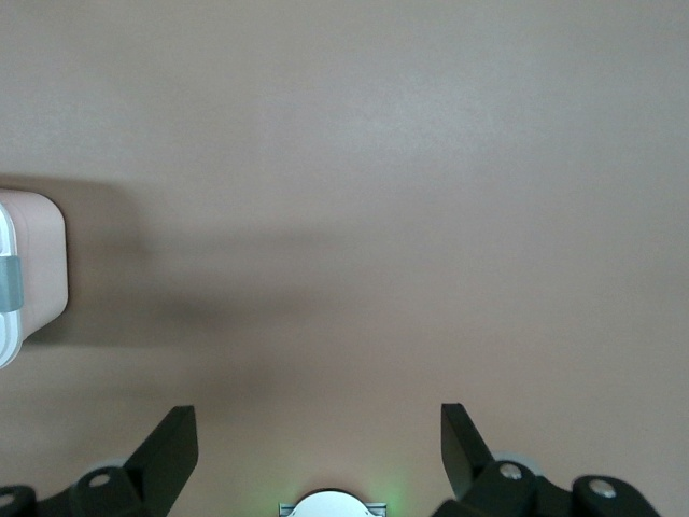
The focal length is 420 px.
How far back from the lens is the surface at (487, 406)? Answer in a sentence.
The camera is separated from the surface at (487, 406) by 667 millimeters.
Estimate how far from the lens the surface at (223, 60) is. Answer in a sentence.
Seen from the camera, the surface at (223, 60) lies at a depth of 567 millimeters.
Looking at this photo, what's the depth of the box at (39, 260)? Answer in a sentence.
The camera sees the box at (39, 260) at a depth of 545 millimeters.
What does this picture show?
It shows a robot gripper's black fingers over a plain beige surface, with part of a pale container at the left edge.
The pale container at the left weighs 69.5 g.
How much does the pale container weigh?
The pale container weighs 69.5 g.
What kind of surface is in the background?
A plain, smooth greyish-beige surface
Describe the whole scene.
A mostly bare, greyish-beige surface fills the view, with a pale container with a blue-grey clip partly visible at the left edge and a soft shadow beside it. Two black gripper fingers reach in from the bottom corners. Between them, at the bottom edge, is a white rounded part with a faint green glow near it.
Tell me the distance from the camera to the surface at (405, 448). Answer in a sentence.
The picture puts the surface at (405, 448) at a depth of 684 millimeters.
